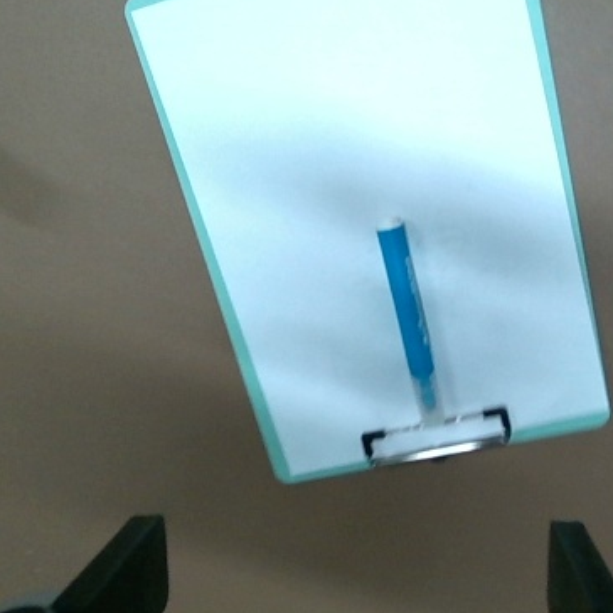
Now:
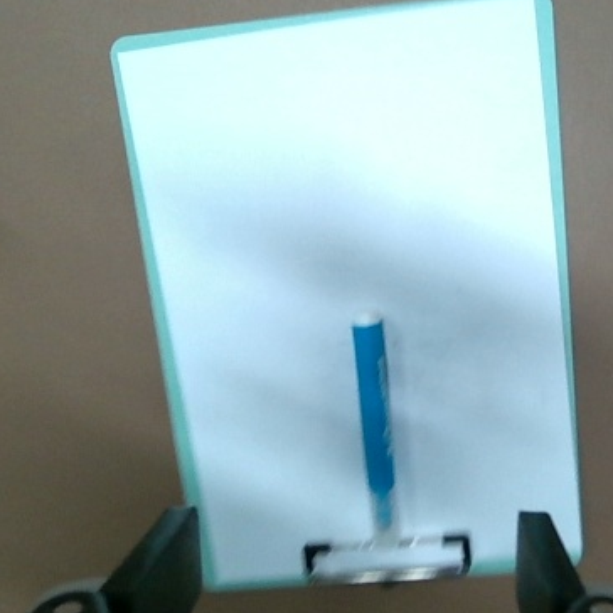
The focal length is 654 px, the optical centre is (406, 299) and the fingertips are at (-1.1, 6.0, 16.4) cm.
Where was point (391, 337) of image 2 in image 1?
[413, 238]
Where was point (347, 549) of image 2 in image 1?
[400, 432]
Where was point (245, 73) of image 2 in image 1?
[248, 14]
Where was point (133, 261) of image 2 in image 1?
[176, 204]
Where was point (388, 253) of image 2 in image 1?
[400, 163]
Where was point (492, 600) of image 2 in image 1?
[534, 463]
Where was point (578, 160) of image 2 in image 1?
[564, 50]
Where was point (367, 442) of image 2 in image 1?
[405, 334]
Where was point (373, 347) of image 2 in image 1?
[398, 248]
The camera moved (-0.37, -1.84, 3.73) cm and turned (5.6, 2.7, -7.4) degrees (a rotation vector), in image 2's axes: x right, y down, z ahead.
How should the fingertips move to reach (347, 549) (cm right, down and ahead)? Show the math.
Same point in image 1: (400, 432)
Lens distortion: small
Corrected for the turn = (400, 432) rotated by (-5.6, -2.7, 7.4) degrees = (347, 496)
Disparity in y = 496 - 549 = -53 px
Pixels from centre = 496 - 299 = 197 px
Depth = (focal length * move down - pixels from centre * move ahead) / disparity = (654 * (-1.84) - 197 * 3.73) / (-53) = (-1203.36 - 734.81) / (-53) = -1938.17 / (-53) = 36.6 cm
Right of the camera = (x - centre x) * depth / focal length = (347 - 406) * 36.6 / 654 = -3.3 cm
Down from the camera = (y - centre y) * depth / focal length = (549 - 299) * 36.6 / 654 = 14.0 cm
From the fingertips = (right, down, depth) - fingertips = (-3.3, 14.0, 36.6) - (-1.1, 6.0, 16.4) = (-2.2, 8.0, 20.2) cm
Between the fingers? no
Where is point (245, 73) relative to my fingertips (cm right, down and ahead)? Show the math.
Same point in image 1: (248, 14)
Lens distortion: small
Corrected for the turn = (248, 14) rotated by (-5.6, -2.7, 7.4) degrees = (255, 65)
Disparity in x = 255 - 245 = 10 px
Pixels from centre = 255 - 406 = -151 px
Depth = (focal length * move right - pixels from centre * move ahead) / disparity = (654 * (-0.37) - (-151) * 3.73) / 10 = (-241.98 - (-563.23)) / 10 = 321.25 / 10 = 32.1 cm
Right of the camera = (x - centre x) * depth / focal length = (245 - 406) * 32.1 / 654 = -7.9 cm
Down from the camera = (y - centre y) * depth / focal length = (73 - 299) * 32.1 / 654 = -11.1 cm
From the fingertips = (right, down, depth) - fingertips = (-7.9, -11.1, 32.1) - (-1.1, 6.0, 16.4) = (-6.8, -17.1, 15.7) cm
Between the fingers? no
